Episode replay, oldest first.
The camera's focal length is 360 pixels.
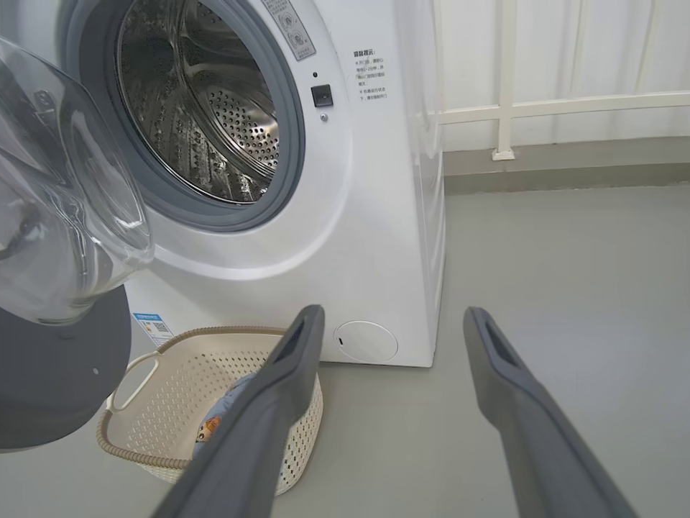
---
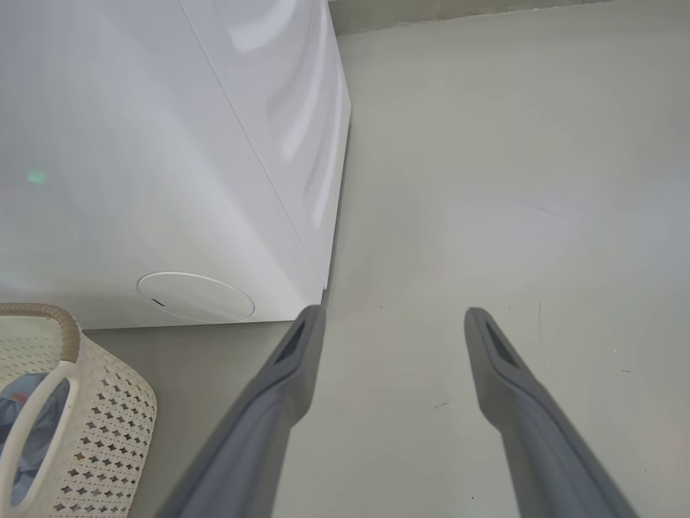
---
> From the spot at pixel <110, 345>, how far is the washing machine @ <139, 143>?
0.344 m
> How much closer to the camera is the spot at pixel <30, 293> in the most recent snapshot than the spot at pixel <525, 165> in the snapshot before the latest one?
0.665 m
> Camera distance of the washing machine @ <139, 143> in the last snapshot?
0.196 m
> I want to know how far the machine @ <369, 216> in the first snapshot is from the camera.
0.433 m
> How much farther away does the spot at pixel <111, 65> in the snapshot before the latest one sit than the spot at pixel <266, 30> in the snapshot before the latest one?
0.129 m
